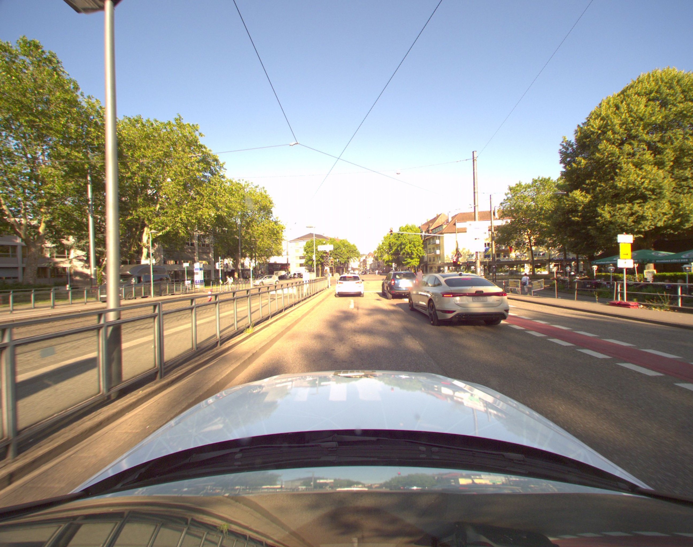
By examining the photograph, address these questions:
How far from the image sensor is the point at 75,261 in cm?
4281

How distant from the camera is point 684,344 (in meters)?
5.23

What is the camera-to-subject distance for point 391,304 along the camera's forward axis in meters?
12.4

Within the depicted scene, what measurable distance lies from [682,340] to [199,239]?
62.6 m

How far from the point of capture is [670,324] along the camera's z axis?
7.19 metres

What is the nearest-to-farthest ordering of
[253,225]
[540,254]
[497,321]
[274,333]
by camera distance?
[274,333] < [497,321] < [253,225] < [540,254]

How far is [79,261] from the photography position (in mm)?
43148

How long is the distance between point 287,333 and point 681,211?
29.5 m

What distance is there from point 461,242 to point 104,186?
7071 cm

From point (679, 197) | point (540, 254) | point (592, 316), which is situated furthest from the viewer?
point (540, 254)

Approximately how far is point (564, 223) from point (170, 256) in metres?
56.1

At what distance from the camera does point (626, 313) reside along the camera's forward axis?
340 inches

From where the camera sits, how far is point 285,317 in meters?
8.39

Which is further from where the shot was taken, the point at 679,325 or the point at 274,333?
the point at 679,325

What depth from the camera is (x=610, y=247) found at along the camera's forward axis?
1099 inches

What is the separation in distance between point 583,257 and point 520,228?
1401 centimetres

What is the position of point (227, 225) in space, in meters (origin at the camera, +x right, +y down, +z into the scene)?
(-22.66, -8.53, 47.56)

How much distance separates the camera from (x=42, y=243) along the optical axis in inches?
927

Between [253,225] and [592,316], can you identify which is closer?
[592,316]

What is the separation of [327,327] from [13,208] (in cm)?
3306

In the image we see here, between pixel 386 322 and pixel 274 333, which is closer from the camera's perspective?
pixel 274 333

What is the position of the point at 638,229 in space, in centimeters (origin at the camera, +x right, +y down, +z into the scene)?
(2249, -332, 2030)

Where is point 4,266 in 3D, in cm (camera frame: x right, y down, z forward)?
(-4878, -74, 3643)
